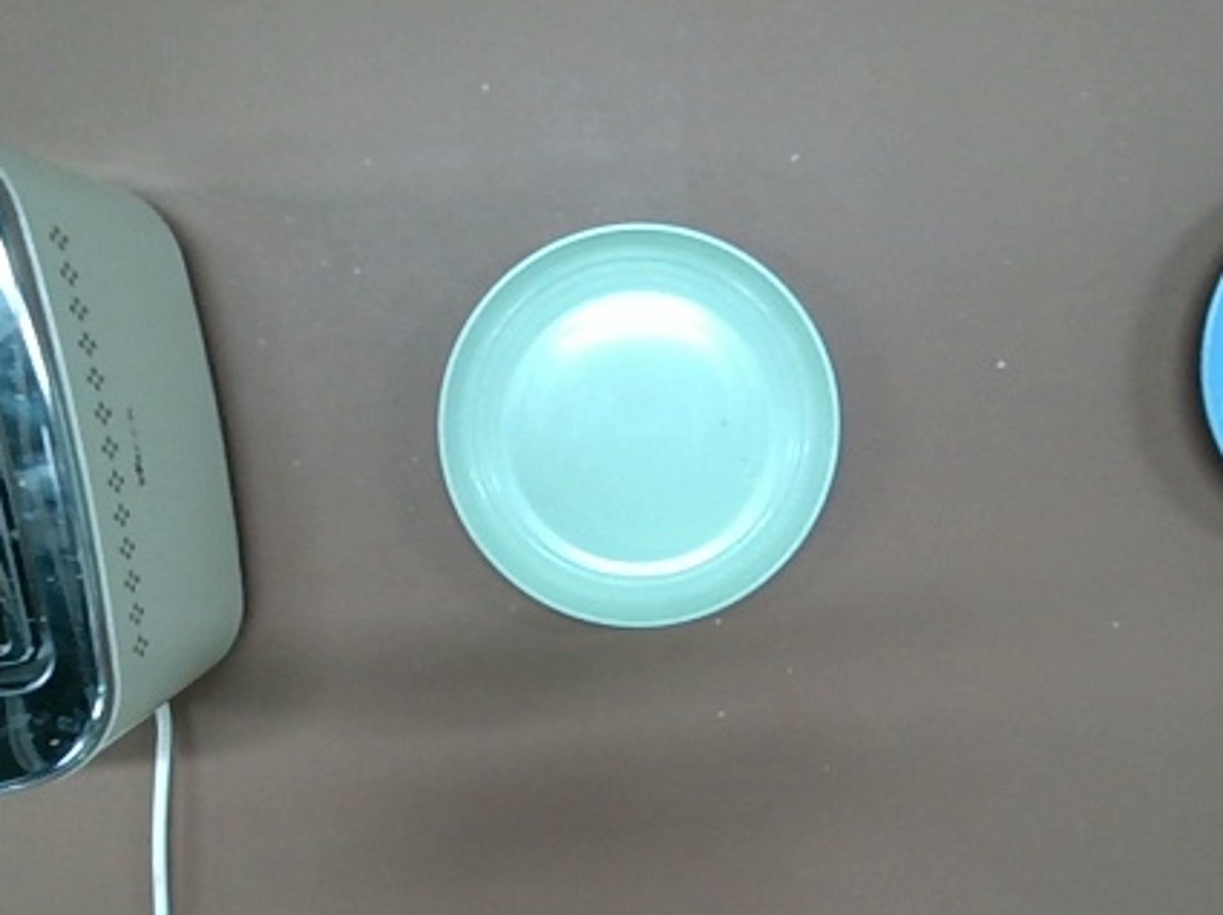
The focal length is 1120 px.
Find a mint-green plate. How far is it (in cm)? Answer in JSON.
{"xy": [643, 387], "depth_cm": 56.7}
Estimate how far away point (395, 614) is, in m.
0.594
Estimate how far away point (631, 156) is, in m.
0.551
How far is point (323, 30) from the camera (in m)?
0.538
